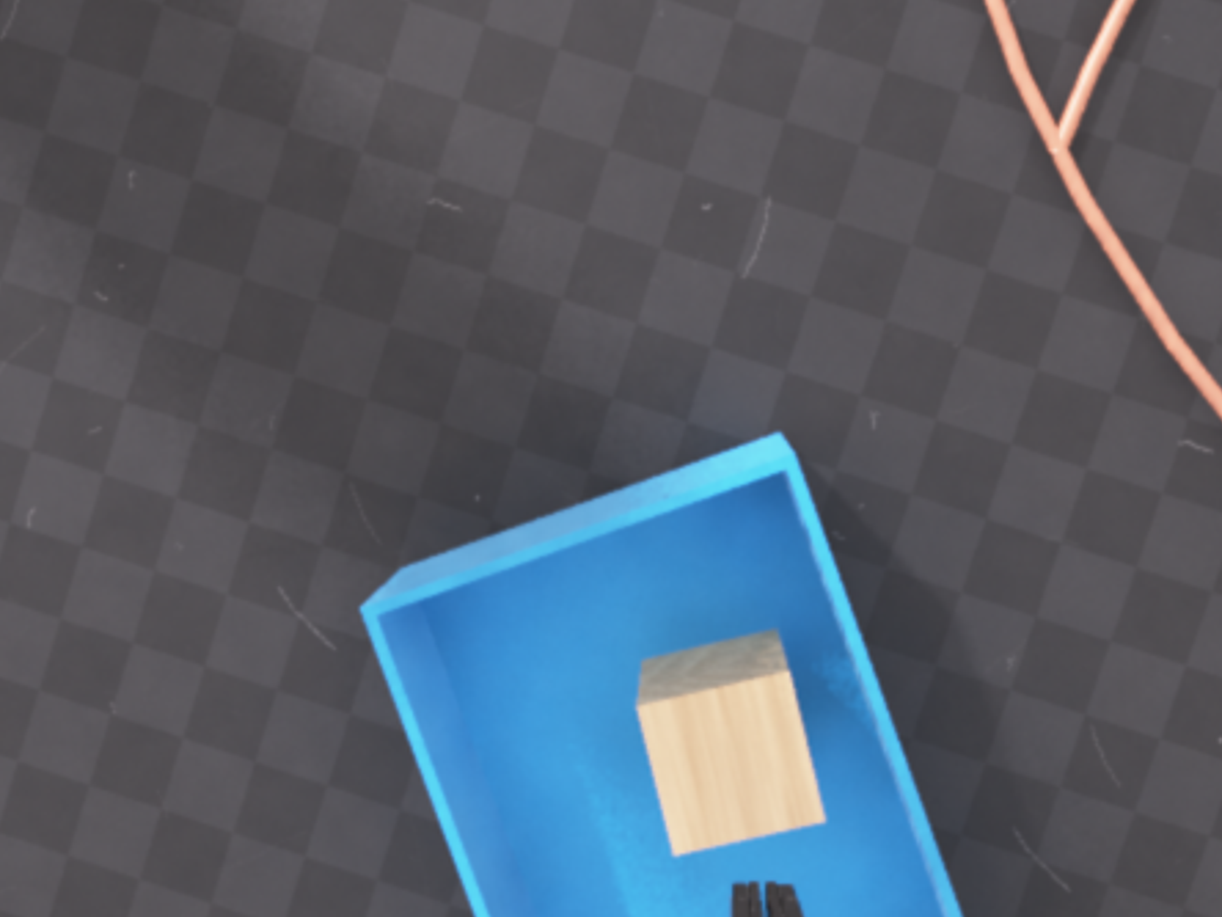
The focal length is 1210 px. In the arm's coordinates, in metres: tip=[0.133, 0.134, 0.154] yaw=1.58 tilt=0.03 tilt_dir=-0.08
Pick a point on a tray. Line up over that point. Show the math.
Tray: pixel (576, 766)
Where the gripper would land: (738, 723)
Gap right in the image ≈ -0.030 m
Gap up in the image ≈ -0.019 m
Image right, in the arm's axes = (cos(yaw), sin(yaw)) = (cos(1.58), sin(1.58)) = (-0.009, 1.000)
Image up, in the arm's axes = (-sin(yaw), cos(yaw)) = (-1.000, -0.009)
Move = gap right · image right + gap up · image up = -0.030 · (-0.009, 1.000) + (-0.019) · (-1.000, -0.009) = (0.019, -0.030) m
Target = tip + move = (0.133, 0.134) + (0.019, -0.030) = (0.152, 0.104) m
Length of the move = √(0.019² + (-0.030)²) = 0.036 m
Lined up to begin with (within 0.02 m)? 0.036 ≥ 0.02, so no
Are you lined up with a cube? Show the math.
Cube: pixel (727, 742)
Where the gripper would land: (738, 723)
Gap right in the image ≈ -0.002 m
Gap up in the image ≈ -0.003 m
Image right, in the arm's axes = (cos(yaw), sin(yaw)) = (cos(1.58), sin(1.58)) = (-0.009, 1.000)
Image up, in the arm's axes = (-sin(yaw), cos(yaw)) = (-1.000, -0.009)
Move = gap right · image right + gap up · image up = -0.002 · (-0.009, 1.000) + (-0.003) · (-1.000, -0.009) = (0.003, -0.002) m
Target = tip + move = (0.133, 0.134) + (0.003, -0.002) = (0.136, 0.132) m
Length of the move = √(0.003² + (-0.002)²) = 0.004 m
Lined up (within 0.02 m)? 0.004 < 0.02, so yes
